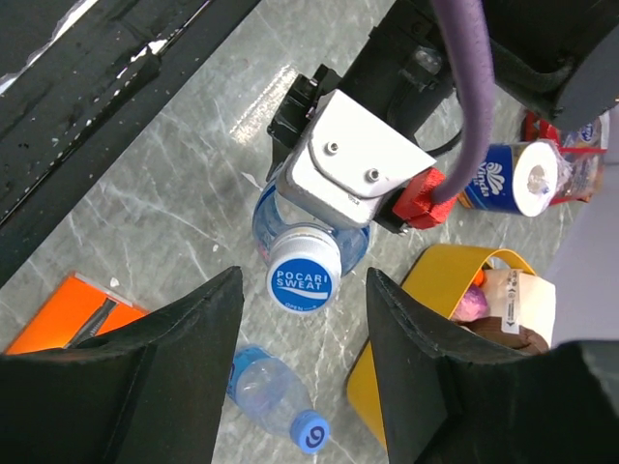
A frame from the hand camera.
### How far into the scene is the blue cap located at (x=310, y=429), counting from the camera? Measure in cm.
It's 32.9 cm away.

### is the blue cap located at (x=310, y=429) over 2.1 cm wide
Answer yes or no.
Yes.

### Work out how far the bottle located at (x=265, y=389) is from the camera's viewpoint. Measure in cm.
The depth is 37.9 cm.

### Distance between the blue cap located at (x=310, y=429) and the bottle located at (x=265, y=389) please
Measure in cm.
About 6.9 cm.

